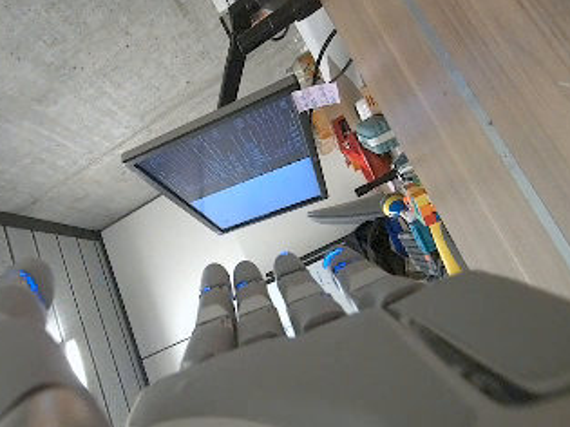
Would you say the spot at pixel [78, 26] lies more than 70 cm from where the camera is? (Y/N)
Y.

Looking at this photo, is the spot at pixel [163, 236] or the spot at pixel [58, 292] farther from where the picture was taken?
spot at pixel [163, 236]

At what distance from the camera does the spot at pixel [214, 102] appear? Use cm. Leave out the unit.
193

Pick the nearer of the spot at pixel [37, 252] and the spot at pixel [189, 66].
spot at pixel [189, 66]

